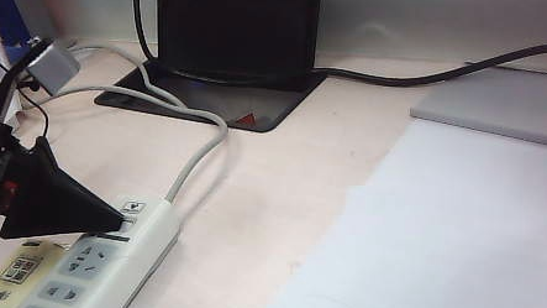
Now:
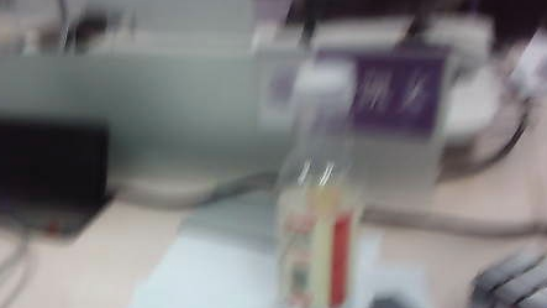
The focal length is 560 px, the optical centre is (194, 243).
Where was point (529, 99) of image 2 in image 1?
out of view
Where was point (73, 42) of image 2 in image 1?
out of view
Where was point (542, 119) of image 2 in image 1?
out of view
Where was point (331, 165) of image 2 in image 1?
out of view
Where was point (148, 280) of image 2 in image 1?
[369, 182]
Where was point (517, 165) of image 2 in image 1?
out of view
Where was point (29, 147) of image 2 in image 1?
[227, 18]
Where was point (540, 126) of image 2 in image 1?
out of view
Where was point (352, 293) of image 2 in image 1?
out of view
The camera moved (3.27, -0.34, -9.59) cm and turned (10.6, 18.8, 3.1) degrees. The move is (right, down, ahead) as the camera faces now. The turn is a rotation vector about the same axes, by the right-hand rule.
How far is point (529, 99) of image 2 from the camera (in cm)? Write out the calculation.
Match in image 1: out of view, so can't triangulate
Depth by eye ≈ 81.6 cm
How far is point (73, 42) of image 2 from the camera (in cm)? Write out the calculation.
Match in image 1: out of view, so can't triangulate
Depth by eye ≈ 81.1 cm
